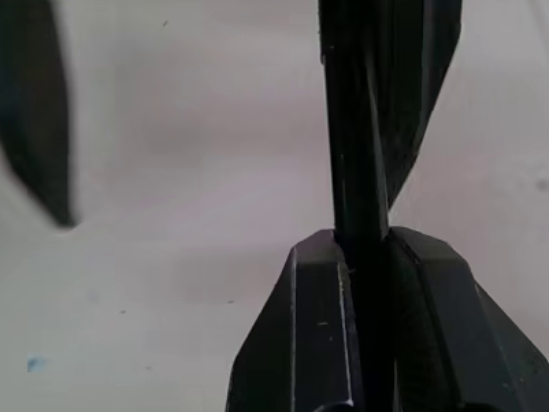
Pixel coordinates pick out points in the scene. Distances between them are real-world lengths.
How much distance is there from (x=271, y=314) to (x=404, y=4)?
0.057 meters

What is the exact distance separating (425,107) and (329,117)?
18 millimetres

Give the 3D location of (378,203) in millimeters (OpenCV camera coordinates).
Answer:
(18, 0, 91)

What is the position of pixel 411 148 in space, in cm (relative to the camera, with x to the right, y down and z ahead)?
(2.6, -1.1, 10.2)

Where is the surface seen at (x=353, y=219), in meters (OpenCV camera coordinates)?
(0.013, 0.002, 0.091)

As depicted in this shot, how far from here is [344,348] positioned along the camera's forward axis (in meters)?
0.064

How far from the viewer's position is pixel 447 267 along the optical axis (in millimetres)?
74

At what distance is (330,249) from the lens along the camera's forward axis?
0.087 m

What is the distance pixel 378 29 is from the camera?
9.5 centimetres

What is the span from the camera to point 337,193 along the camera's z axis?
94 mm

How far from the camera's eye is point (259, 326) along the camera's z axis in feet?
0.228

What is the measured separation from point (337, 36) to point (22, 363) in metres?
0.127

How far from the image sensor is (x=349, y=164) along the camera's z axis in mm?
93

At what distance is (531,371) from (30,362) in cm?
13.9

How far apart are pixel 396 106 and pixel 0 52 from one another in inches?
2.66

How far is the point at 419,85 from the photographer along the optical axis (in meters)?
0.096

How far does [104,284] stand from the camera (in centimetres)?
15.8

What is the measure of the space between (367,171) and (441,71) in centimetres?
2.4
